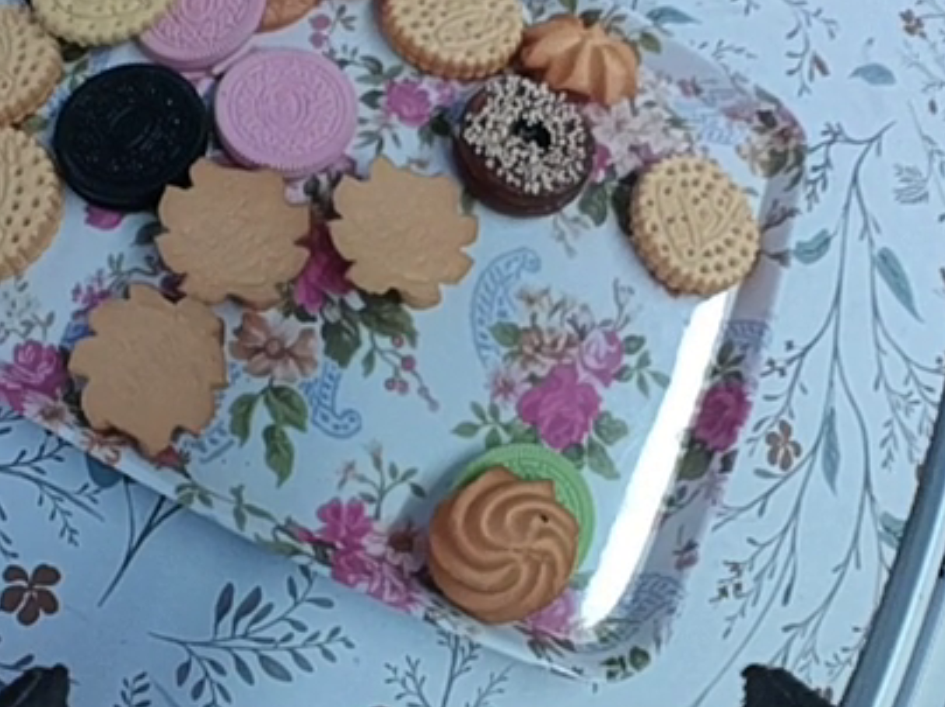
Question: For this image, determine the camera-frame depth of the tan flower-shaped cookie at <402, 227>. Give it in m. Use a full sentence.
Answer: Relative to the camera, the tan flower-shaped cookie at <402, 227> sits at a depth of 0.222 meters.

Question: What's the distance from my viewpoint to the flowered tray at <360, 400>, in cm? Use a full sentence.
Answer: The range from the camera to the flowered tray at <360, 400> is 22.3 centimeters.

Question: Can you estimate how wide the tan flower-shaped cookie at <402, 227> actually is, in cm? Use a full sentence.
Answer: The tan flower-shaped cookie at <402, 227> measures 3.9 centimeters across.

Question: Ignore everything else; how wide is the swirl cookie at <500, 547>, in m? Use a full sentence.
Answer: Side to side, the width of the swirl cookie at <500, 547> is about 0.038 meters.

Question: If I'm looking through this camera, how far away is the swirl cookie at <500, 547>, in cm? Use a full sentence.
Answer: From the lens, the swirl cookie at <500, 547> is about 19.6 centimeters away.

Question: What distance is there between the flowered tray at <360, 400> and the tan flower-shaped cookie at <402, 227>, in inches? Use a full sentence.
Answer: Measured point to point, the flowered tray at <360, 400> and the tan flower-shaped cookie at <402, 227> are 2.0 inches apart.

